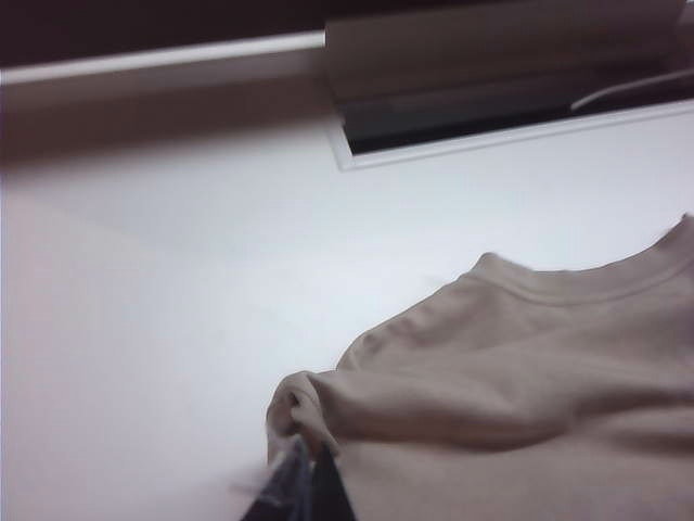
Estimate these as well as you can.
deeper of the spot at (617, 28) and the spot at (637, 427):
the spot at (617, 28)
